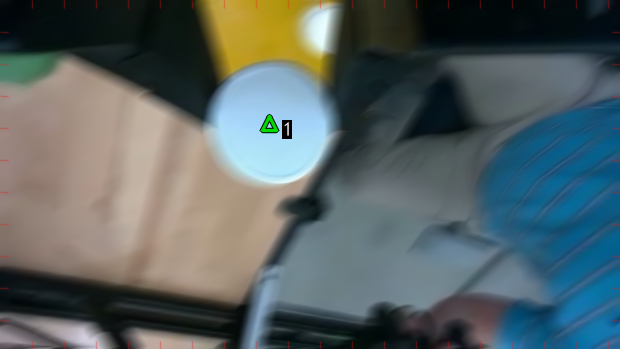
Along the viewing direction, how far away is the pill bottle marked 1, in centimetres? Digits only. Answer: 9.5
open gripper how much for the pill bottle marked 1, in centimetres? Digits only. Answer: 3.7
